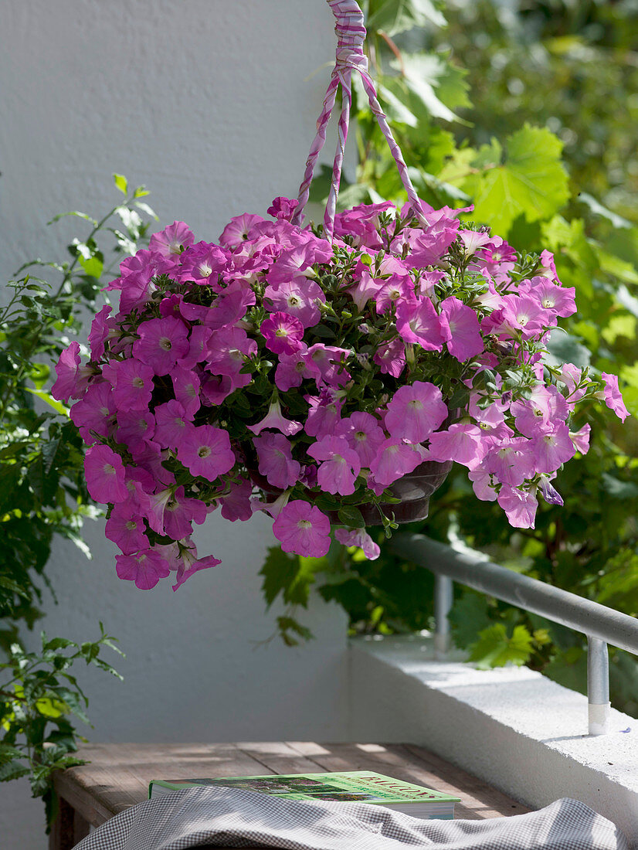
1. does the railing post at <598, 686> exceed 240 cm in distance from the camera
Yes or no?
no
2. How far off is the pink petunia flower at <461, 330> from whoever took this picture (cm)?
around 129.8 cm
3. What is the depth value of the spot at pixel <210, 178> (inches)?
around 76.8 in
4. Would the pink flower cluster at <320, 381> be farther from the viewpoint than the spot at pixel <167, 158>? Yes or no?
no
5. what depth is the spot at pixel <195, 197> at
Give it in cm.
around 194.4 cm
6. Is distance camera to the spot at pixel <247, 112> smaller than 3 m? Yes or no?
yes
